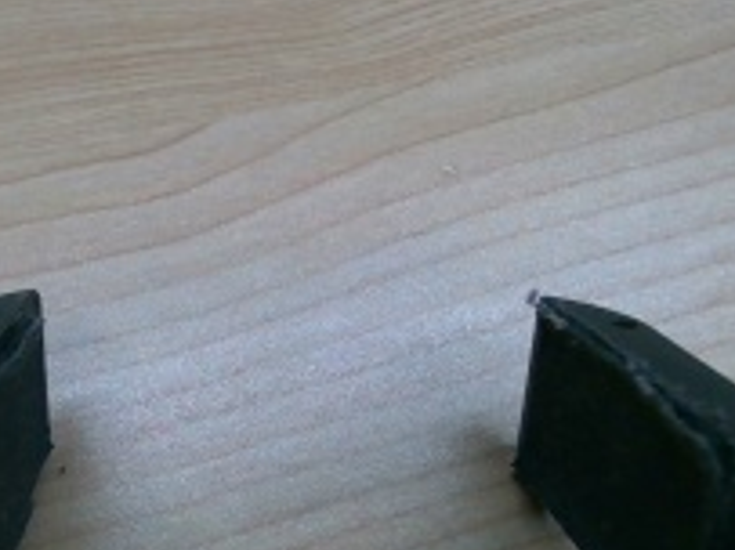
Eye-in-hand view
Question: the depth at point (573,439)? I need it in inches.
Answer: 3.4 in

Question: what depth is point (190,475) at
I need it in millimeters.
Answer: 101 mm

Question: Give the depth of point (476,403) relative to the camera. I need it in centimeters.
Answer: 11.5 cm

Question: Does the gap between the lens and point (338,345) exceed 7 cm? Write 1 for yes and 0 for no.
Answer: 1

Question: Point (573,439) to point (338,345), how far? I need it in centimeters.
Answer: 3.9 cm

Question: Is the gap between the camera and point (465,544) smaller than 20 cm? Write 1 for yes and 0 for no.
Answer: 1

